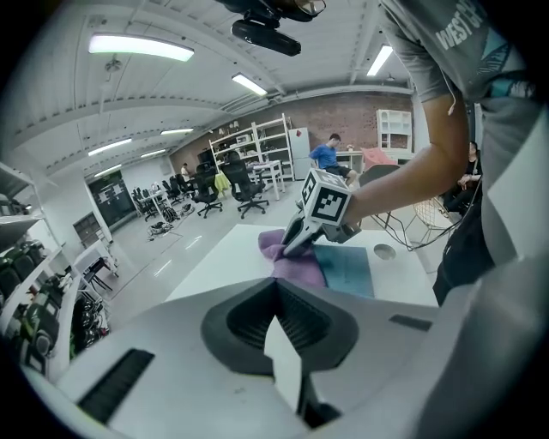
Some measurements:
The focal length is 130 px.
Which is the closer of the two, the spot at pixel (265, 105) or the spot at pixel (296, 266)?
The spot at pixel (296, 266), I think.
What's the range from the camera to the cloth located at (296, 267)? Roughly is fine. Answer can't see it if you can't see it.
It's 27 cm away.
